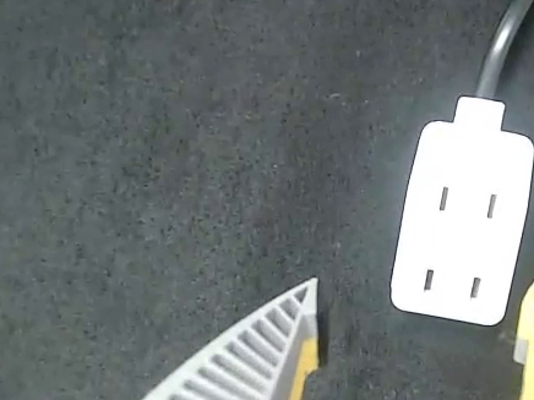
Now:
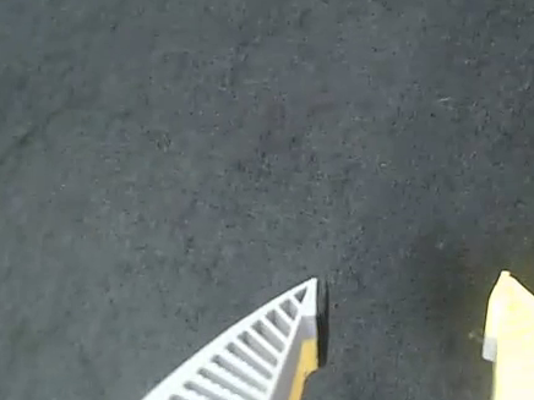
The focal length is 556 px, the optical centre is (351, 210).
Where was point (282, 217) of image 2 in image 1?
[175, 223]
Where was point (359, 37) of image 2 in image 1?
[243, 27]
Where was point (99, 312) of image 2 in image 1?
out of view
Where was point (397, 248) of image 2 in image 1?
[296, 251]
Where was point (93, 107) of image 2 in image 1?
out of view
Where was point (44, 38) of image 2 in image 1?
out of view
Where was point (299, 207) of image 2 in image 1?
[192, 212]
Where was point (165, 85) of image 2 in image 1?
[36, 84]
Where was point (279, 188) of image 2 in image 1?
[170, 194]
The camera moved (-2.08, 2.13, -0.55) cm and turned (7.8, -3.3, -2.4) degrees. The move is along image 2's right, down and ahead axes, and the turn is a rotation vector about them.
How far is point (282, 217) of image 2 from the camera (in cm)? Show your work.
Match in image 1: (175, 223)
Lens distortion: small
Corrected for the turn = (175, 223) rotated by (-7.8, 3.3, 2.4) degrees = (206, 292)
Parallax in x = 206 - 282 = -76 px
Pixels from centre = 206 - 351 = -145 px
Depth = (focal length * move right - pixels from centre * move ahead) / parallax = (556 * (-2.08) - (-145) * (-0.55)) / (-76) = (-1156.48 - 79.75) / (-76) = -1236.23 / (-76) = 16.3 cm
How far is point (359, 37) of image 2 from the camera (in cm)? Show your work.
Match in image 1: (243, 27)
Lens distortion: small
Corrected for the turn = (243, 27) rotated by (-7.8, 3.3, 2.4) degrees = (285, 106)
Parallax in x = 285 - 359 = -74 px
Pixels from centre = 285 - 351 = -66 px
Depth = (focal length * move right - pixels from centre * move ahead) / parallax = (556 * (-2.08) - (-66) * (-0.55)) / (-74) = (-1156.48 - 36.3) / (-74) = -1192.78 / (-74) = 16.1 cm
